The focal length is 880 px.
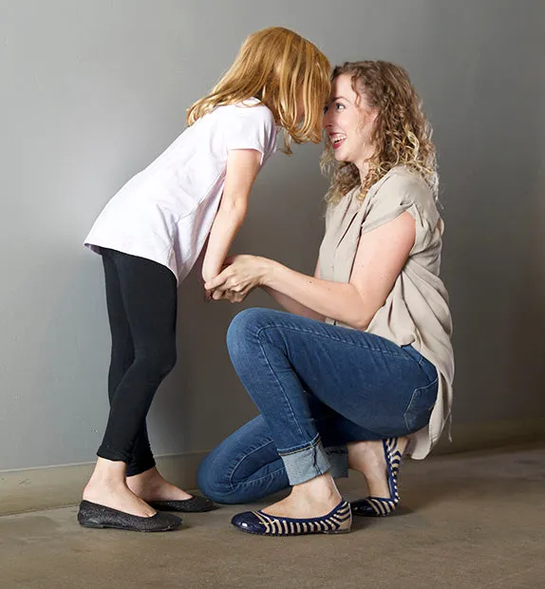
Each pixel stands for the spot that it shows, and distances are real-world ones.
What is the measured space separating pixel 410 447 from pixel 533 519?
350mm

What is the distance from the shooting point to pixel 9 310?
2.21m

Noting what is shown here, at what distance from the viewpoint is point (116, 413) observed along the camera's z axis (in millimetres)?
2006

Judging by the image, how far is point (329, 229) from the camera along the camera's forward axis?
7.65 feet

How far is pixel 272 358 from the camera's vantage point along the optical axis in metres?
1.94

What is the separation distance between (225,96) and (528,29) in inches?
65.6

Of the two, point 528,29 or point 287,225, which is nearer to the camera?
point 287,225

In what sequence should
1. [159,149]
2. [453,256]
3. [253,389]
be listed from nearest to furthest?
[253,389], [159,149], [453,256]

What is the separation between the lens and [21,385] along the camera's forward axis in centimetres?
223

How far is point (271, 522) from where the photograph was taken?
1.95 meters

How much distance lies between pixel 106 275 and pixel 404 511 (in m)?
0.96

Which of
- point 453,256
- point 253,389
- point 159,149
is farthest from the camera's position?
point 453,256

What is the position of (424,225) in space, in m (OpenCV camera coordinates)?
(0.36, -0.16, 2.10)

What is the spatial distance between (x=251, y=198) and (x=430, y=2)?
1.00 m

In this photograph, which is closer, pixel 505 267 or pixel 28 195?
pixel 28 195

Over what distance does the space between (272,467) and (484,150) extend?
156 centimetres

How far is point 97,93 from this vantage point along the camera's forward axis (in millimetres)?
2314

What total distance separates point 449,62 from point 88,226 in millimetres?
1475

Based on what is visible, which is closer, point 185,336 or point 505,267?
point 185,336

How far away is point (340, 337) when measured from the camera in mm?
2012

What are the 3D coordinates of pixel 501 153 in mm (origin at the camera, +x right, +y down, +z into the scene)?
(844, -519, 3244)

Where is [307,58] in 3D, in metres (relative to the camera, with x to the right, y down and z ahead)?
(0.08, -0.57, 2.13)

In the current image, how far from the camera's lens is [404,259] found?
211cm
